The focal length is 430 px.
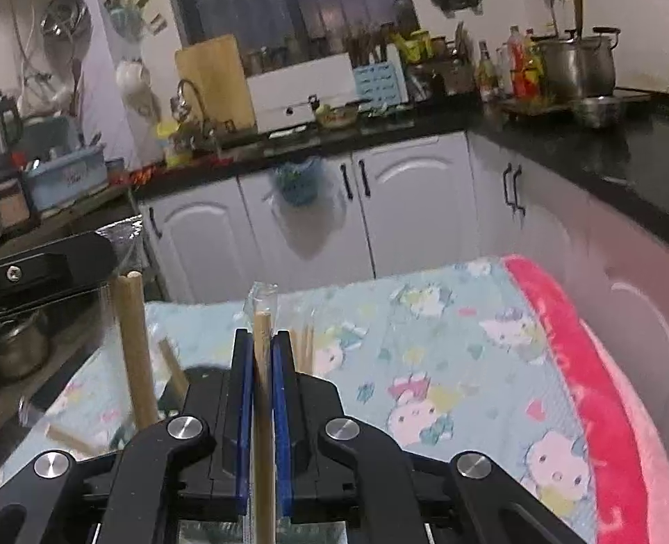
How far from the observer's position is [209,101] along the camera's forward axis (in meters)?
1.810

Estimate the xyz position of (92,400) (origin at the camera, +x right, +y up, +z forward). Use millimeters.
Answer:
(-363, -207, 559)

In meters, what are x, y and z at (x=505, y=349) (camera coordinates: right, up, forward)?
(0.219, -0.099, 0.505)

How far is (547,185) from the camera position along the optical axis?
772 mm

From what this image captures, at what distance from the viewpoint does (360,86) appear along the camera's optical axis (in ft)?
5.826

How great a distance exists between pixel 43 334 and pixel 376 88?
1624 mm

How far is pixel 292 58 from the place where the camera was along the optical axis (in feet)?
5.993

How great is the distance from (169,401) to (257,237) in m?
1.233

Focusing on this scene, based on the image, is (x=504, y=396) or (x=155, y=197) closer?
(x=504, y=396)

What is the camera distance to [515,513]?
6.2cm

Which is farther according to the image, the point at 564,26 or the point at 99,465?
the point at 564,26

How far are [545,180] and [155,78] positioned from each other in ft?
5.980

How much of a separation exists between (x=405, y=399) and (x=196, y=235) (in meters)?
1.274

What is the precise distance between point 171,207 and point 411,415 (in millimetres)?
1338

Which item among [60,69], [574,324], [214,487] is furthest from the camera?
[60,69]

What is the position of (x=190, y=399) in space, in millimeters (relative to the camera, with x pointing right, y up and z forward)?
(-31, -29, 89)

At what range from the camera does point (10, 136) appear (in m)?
0.917

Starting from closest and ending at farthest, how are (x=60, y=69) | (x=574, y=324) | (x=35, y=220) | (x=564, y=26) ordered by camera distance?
(x=574, y=324) → (x=35, y=220) → (x=564, y=26) → (x=60, y=69)

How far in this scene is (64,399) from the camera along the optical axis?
1.853ft

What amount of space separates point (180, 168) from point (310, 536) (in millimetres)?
1407

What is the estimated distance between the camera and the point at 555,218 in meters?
0.767

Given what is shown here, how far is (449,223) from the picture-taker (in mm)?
1474

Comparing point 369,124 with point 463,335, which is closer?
point 463,335
